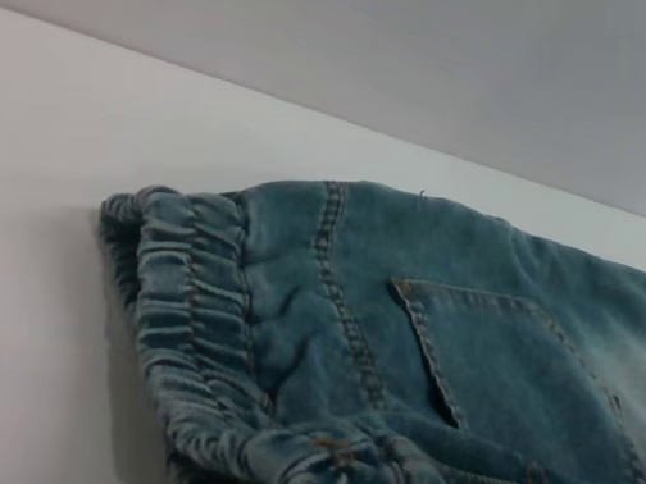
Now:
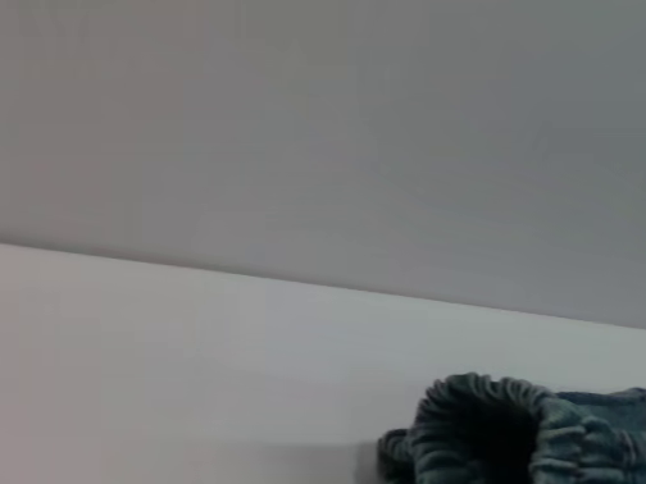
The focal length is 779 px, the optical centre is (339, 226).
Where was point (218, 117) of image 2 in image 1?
out of view
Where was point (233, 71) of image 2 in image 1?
out of view
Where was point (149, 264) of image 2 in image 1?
out of view
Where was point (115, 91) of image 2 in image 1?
out of view
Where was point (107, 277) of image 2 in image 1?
out of view
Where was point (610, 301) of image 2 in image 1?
[347, 86]
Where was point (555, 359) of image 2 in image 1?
[287, 130]
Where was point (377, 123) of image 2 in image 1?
out of view
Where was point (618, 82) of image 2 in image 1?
out of view
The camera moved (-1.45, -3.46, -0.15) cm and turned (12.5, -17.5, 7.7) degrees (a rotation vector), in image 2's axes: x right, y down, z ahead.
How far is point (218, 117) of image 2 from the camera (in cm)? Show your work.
Match in image 1: out of view, so can't triangulate
Depth by eye ≈ 32.7 cm
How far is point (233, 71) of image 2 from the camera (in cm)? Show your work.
Match in image 1: out of view, so can't triangulate
Depth by eye ≈ 31.4 cm
